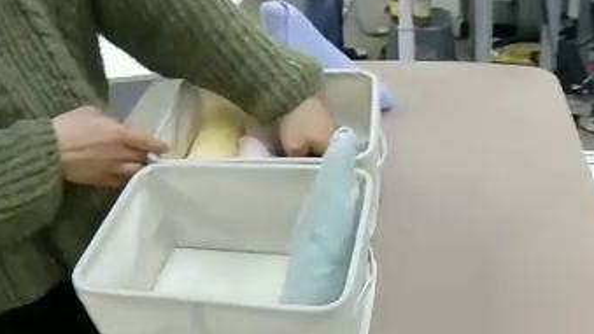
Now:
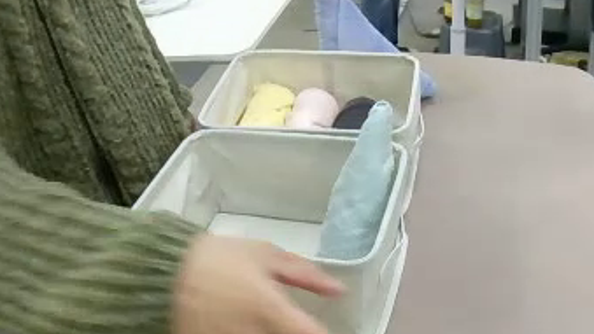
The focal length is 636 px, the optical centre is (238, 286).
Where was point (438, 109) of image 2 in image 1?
[397, 119]
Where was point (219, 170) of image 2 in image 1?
[173, 204]
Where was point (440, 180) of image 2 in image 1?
[406, 199]
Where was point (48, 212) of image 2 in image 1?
moved
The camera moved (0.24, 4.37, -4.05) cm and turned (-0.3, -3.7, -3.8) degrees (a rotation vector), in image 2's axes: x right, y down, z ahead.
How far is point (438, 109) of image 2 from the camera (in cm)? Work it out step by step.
Match in image 1: (397, 119)
Lens distortion: too large to triangulate
Estimated depth ≈ 101.1 cm
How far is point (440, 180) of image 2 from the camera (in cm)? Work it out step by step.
Match in image 1: (406, 199)
Lens distortion: too large to triangulate
Estimated depth ≈ 87.4 cm
